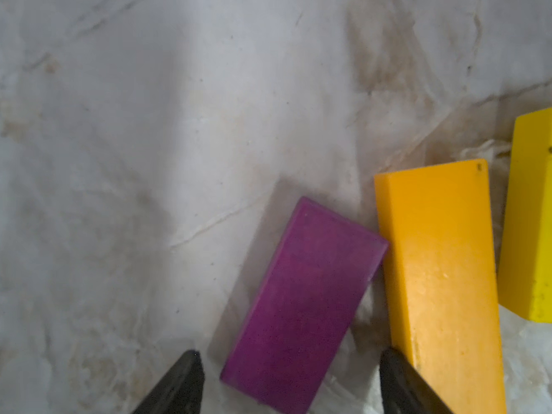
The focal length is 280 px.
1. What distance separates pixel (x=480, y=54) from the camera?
9.0 cm
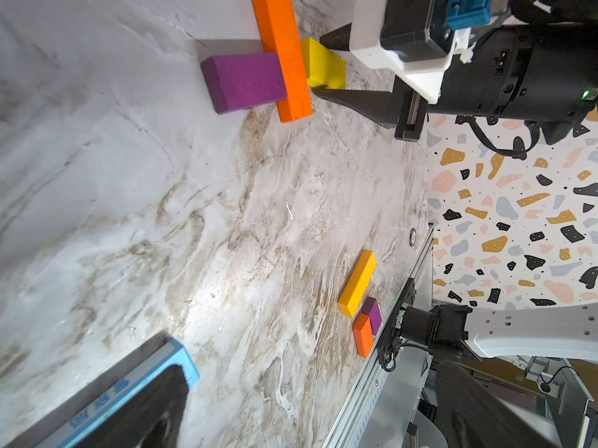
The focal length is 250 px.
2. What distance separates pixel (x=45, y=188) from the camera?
11.6 cm
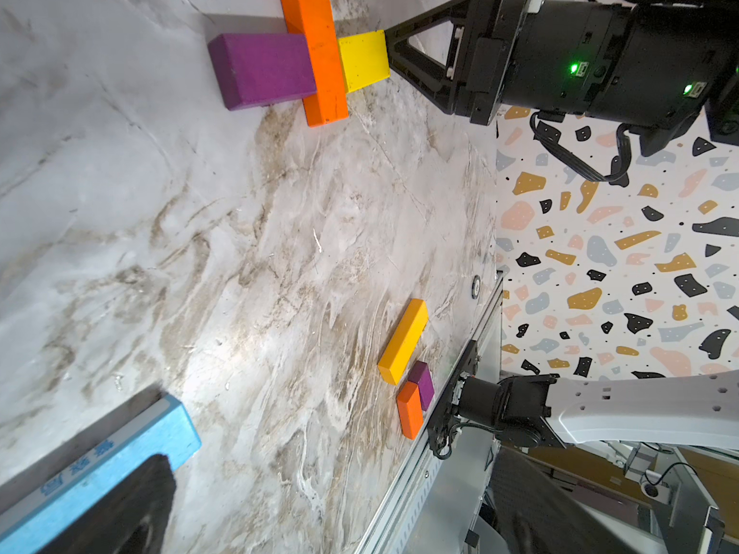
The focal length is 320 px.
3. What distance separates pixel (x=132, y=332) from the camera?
13.5 cm
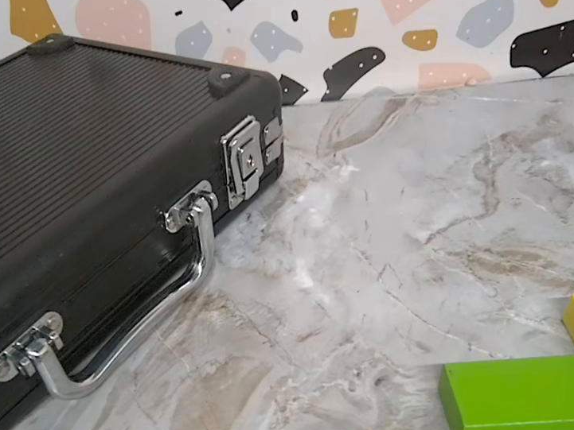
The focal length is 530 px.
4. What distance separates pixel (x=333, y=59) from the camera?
46.9 cm
